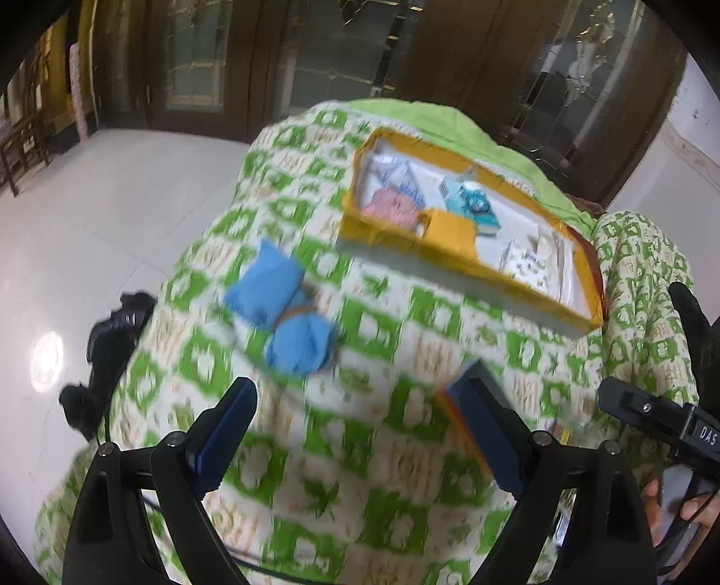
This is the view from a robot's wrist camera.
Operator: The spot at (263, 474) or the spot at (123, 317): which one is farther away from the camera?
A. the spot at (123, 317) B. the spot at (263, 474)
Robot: A
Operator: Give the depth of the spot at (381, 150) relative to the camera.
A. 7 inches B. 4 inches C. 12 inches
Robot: C
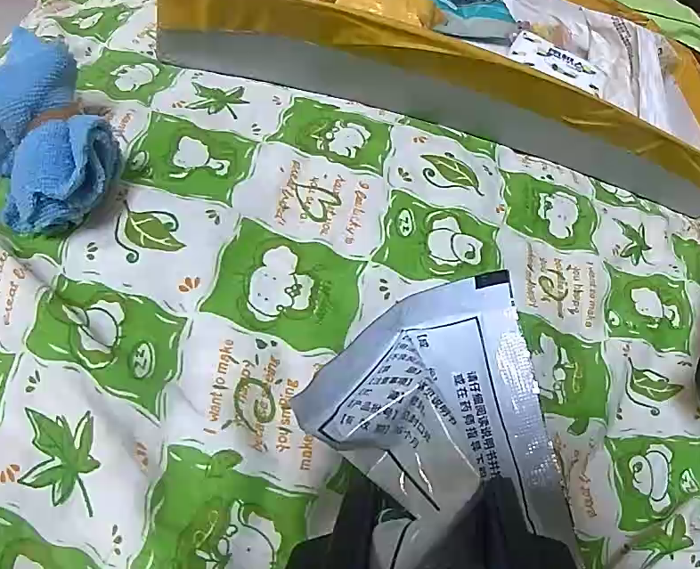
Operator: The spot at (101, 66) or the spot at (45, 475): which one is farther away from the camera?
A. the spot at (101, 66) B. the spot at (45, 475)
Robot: A
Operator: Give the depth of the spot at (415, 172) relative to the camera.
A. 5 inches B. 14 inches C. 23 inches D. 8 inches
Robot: D
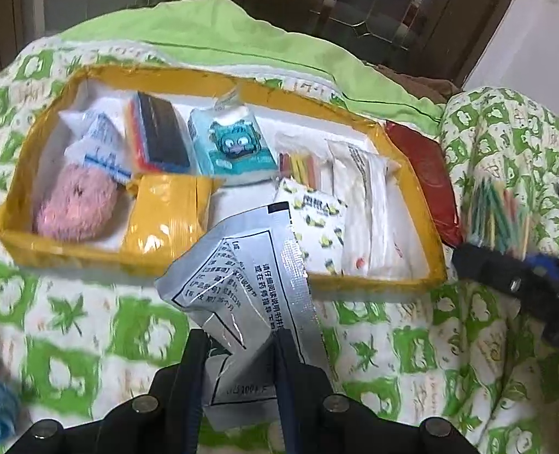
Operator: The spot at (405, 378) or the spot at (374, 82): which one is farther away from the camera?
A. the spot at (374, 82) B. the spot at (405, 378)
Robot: A
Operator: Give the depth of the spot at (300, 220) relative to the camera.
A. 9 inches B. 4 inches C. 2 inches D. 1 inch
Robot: A
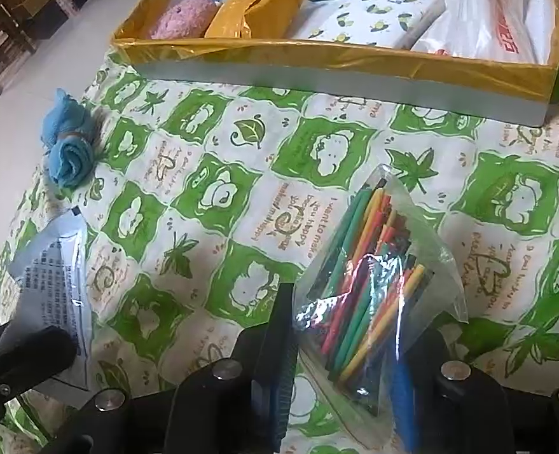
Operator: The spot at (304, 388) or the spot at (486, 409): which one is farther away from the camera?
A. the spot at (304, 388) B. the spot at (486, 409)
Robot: A
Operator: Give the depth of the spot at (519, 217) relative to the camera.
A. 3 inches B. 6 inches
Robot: B
